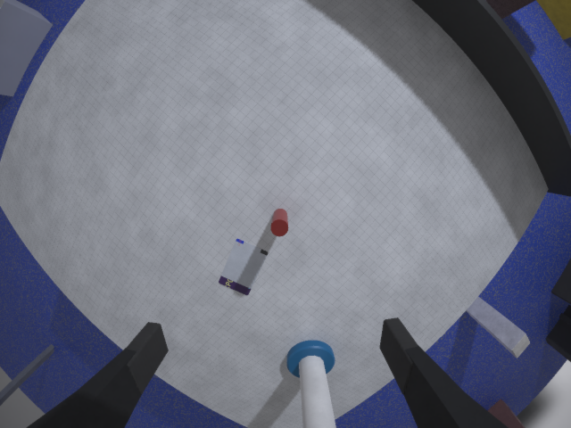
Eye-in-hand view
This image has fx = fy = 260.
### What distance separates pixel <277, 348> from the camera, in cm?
43.8 cm.

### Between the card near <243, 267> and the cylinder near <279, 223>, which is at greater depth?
The card.

